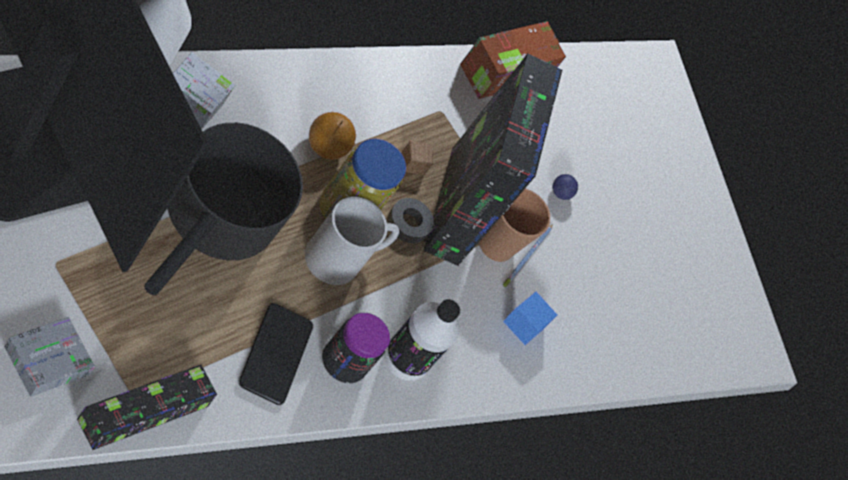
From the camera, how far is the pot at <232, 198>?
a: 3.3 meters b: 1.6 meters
a

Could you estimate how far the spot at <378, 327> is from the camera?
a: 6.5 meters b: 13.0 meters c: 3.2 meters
c

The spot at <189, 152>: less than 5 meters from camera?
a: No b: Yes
b

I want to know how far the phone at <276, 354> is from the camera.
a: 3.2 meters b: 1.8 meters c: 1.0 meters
a

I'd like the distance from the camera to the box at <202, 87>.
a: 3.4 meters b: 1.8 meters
a

